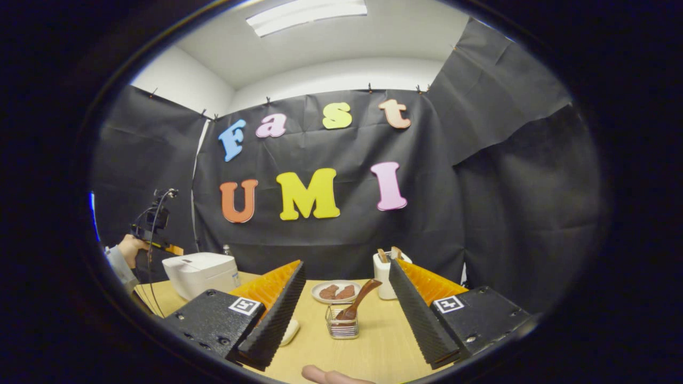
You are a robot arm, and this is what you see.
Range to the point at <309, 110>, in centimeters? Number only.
105.0
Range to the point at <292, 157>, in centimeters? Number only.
98.5
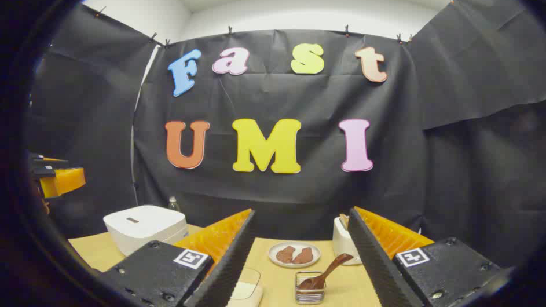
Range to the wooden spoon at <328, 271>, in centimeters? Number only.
35.4
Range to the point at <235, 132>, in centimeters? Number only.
95.6
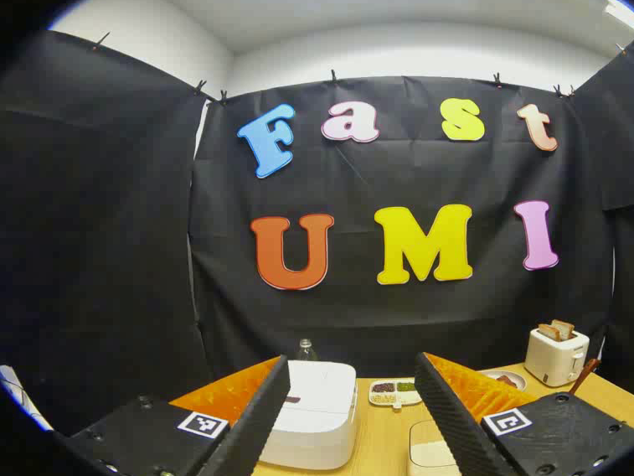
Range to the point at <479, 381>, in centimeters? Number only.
8.8
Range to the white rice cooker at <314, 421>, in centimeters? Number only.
30.0
